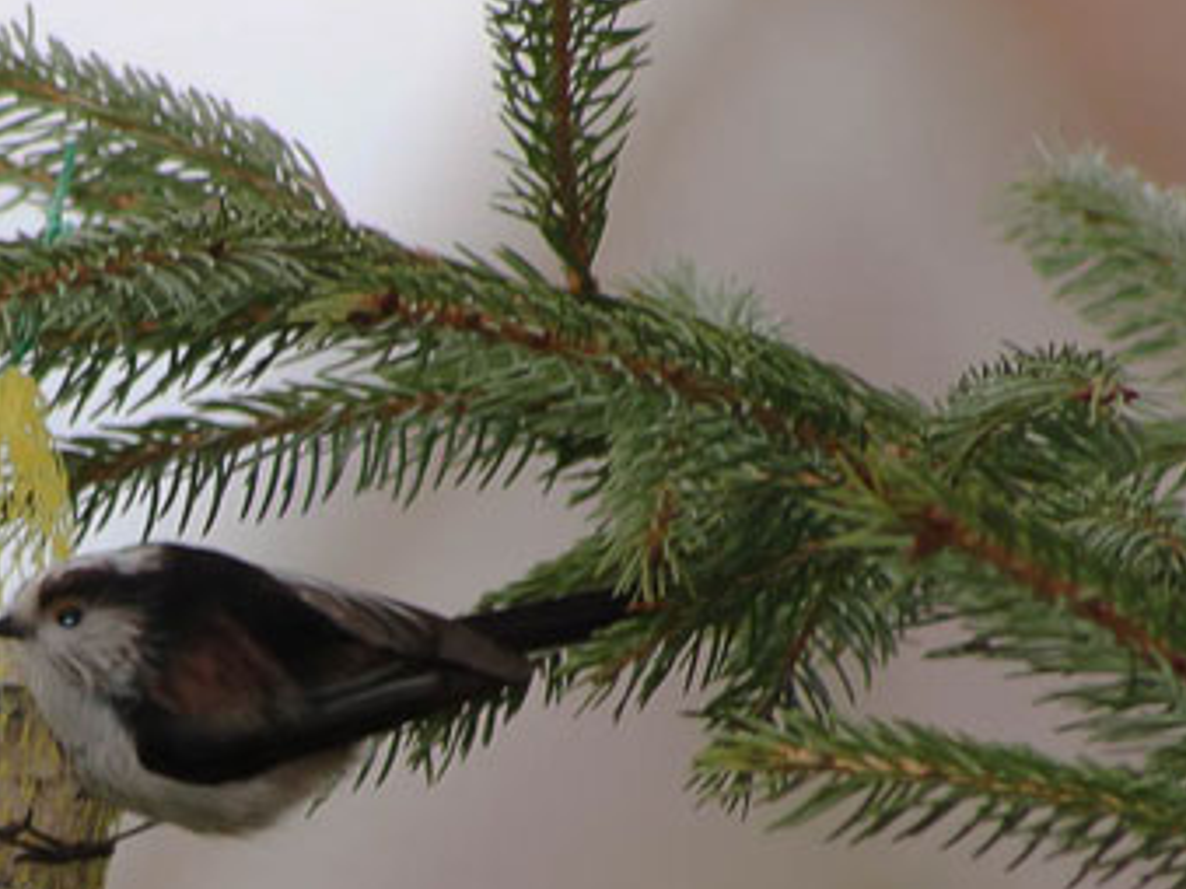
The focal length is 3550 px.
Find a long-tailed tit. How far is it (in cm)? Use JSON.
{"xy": [250, 677], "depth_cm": 62.4}
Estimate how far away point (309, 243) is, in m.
0.591
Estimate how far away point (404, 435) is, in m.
0.650
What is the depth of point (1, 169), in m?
0.757
